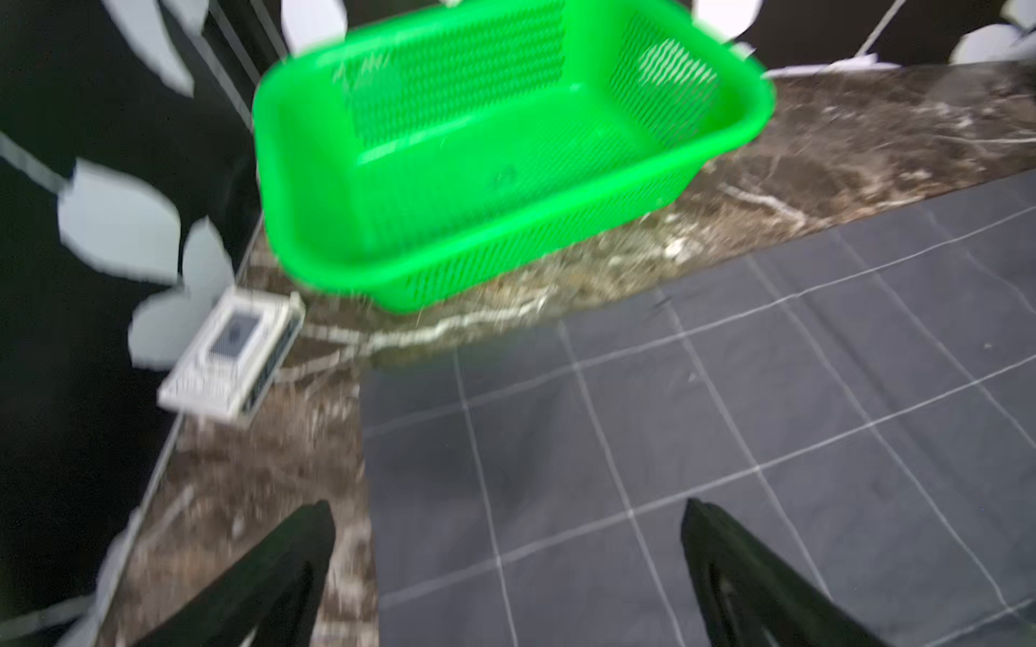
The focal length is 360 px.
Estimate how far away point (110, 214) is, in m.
0.28
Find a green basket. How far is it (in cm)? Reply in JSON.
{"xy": [487, 129], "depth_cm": 41.1}
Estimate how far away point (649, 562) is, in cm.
21.6
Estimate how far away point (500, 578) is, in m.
0.22
